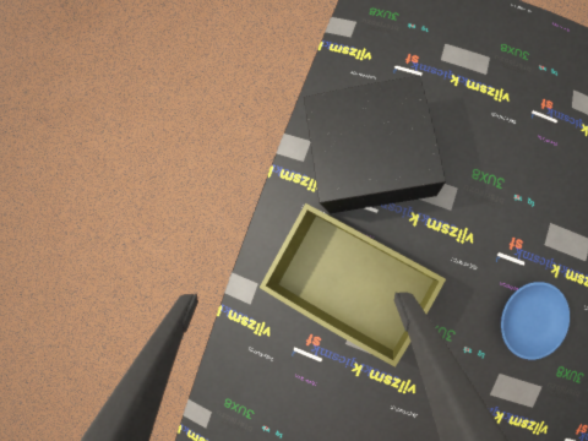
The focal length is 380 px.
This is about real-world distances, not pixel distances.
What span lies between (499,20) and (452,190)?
0.285 meters

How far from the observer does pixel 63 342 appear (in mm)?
1514

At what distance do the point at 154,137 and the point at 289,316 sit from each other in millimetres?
1262

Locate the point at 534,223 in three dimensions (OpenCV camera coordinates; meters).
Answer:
(0.309, 0.004, 0.427)

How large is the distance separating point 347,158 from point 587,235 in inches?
13.47

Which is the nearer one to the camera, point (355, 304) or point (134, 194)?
point (355, 304)

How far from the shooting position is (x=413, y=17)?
0.501 meters

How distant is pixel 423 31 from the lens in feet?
1.622

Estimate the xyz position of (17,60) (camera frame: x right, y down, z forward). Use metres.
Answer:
(-1.809, -1.045, 1.907)

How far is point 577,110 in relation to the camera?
426 millimetres

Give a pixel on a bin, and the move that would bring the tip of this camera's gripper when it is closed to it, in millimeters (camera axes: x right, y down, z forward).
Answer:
(348, 283), offset (68, 48, 325)

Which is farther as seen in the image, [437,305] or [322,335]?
[322,335]

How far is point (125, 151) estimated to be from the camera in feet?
5.055

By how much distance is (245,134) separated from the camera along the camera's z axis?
1.407 metres

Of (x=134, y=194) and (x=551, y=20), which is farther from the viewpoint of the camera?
(x=134, y=194)

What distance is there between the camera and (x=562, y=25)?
44.1cm

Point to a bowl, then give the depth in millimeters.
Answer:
(535, 320), 408 millimeters

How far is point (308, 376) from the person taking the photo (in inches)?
18.65

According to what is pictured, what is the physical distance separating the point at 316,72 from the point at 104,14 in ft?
6.107
